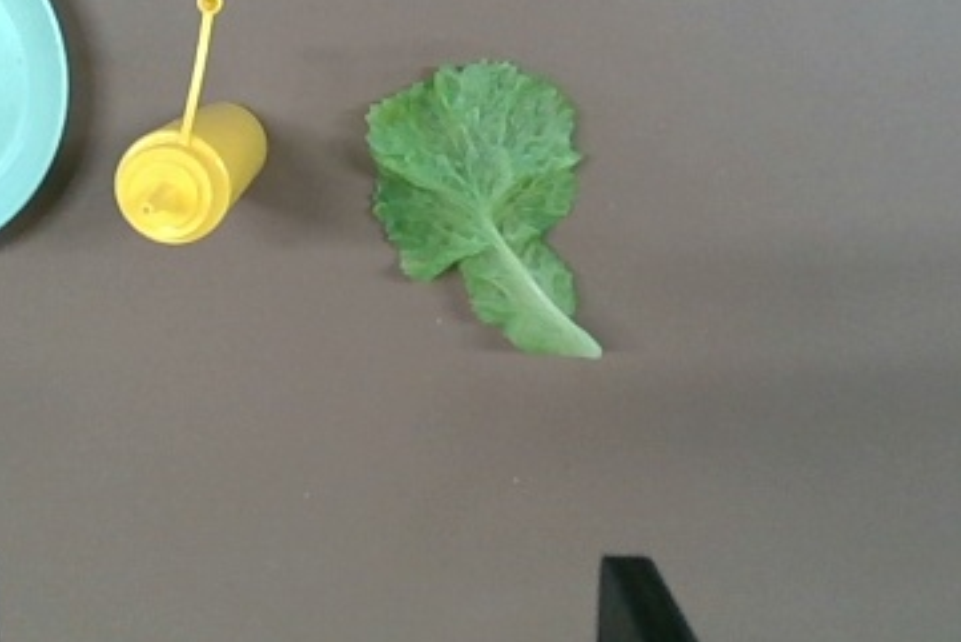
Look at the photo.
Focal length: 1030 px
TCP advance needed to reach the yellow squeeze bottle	25.5 cm.
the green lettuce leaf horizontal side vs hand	Right.
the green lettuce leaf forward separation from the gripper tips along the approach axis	38.5 cm.
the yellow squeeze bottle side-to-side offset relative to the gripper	6.1 cm to the left.
